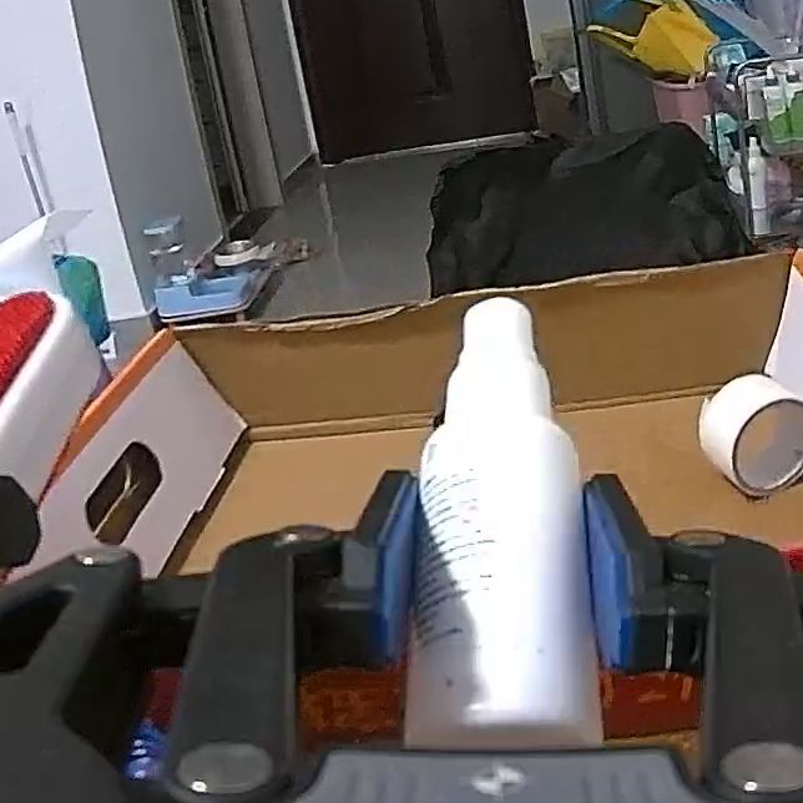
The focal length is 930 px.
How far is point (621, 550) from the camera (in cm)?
10.8
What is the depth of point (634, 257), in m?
1.50
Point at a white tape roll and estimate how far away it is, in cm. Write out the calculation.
Location: (758, 432)
Edge pixels: (720, 472), (795, 397)
Size in the image = √((795 - 720)² + (472 - 397)²) = 106 px
Real size ≈ 4.3 cm
Distance = focal length · real size / size in the image = 930 · 4.3 / 106 = 37.7 cm
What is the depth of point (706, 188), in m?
1.50
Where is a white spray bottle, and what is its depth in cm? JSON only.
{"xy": [501, 651], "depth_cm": 10.8}
